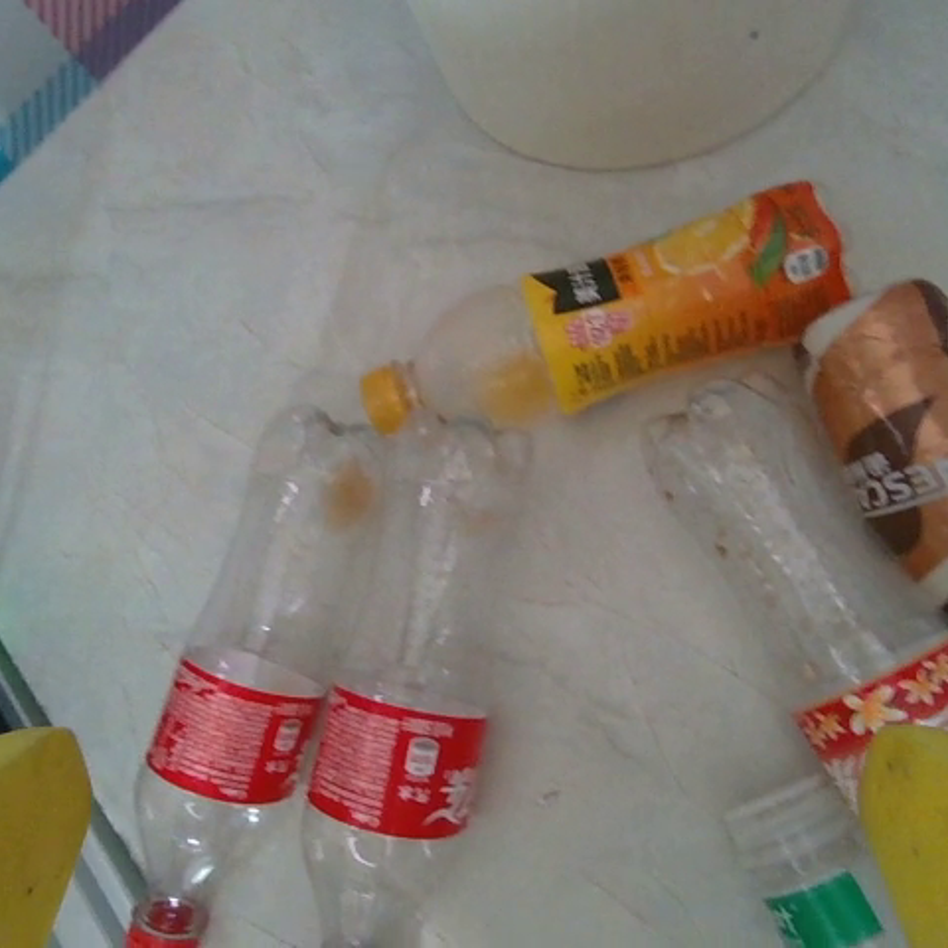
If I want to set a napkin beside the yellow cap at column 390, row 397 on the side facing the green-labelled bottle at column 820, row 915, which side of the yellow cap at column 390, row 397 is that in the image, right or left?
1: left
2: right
2: right
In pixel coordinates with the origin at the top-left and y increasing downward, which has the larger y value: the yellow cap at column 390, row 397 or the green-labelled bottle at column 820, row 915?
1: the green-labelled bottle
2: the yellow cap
1: the green-labelled bottle
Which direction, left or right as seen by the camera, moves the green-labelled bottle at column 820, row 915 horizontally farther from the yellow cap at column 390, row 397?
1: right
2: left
1: right
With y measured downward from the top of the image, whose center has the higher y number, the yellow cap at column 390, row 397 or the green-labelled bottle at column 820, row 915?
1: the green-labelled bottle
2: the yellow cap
1: the green-labelled bottle
